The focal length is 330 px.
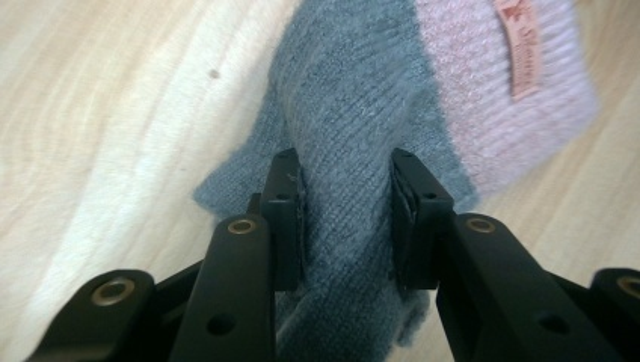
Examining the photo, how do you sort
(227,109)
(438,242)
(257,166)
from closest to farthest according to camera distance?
(438,242) → (257,166) → (227,109)

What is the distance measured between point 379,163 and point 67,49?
13.5 cm

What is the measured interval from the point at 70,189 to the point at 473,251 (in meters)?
0.143

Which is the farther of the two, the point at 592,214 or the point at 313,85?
the point at 592,214

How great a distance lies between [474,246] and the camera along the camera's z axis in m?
0.066

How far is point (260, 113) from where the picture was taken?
5.25 inches

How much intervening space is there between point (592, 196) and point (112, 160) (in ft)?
0.667

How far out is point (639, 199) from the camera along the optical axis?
0.144 metres

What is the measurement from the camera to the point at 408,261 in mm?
77

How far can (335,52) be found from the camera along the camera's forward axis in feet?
0.297

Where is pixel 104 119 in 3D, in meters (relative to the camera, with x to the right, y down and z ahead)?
(-0.086, -0.025, 0.130)

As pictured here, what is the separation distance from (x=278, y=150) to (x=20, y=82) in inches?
4.34

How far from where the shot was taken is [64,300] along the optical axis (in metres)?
0.123

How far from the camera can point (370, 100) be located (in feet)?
0.299

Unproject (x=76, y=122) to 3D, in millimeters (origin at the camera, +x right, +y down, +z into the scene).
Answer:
(-97, -23, 129)

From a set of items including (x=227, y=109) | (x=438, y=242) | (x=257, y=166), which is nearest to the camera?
(x=438, y=242)

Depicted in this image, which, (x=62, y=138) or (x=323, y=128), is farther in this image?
(x=62, y=138)

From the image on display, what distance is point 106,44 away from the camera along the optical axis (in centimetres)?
13.3

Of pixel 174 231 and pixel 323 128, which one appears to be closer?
pixel 323 128

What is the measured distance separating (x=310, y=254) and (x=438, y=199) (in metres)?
0.035

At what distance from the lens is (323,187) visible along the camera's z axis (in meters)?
0.088

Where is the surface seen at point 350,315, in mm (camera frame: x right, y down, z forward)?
(8, 35, 84)

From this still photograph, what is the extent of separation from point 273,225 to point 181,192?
69 mm
